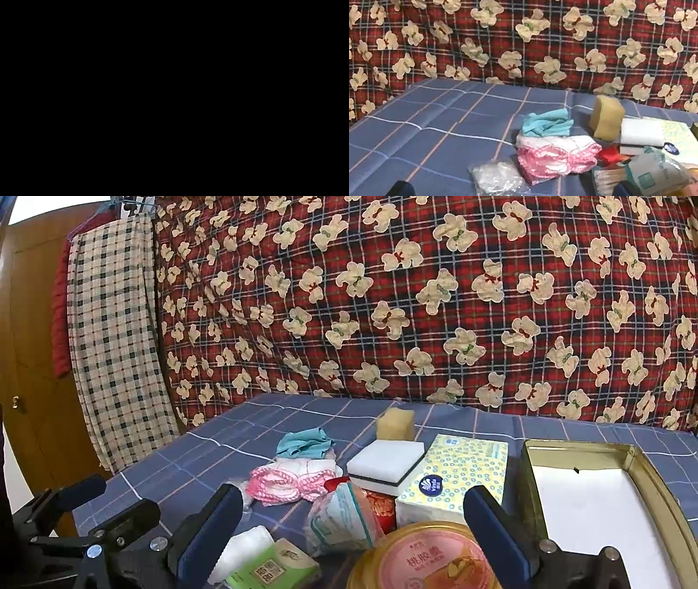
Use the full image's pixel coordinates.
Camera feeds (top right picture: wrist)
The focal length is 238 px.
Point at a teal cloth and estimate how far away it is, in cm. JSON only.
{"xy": [547, 121], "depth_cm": 32.8}
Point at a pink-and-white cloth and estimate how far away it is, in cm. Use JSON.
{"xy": [556, 159], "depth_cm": 26.2}
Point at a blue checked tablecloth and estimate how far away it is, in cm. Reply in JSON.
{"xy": [395, 161], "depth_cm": 29.1}
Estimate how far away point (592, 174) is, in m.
0.26
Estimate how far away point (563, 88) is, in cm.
57.4
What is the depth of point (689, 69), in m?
0.49
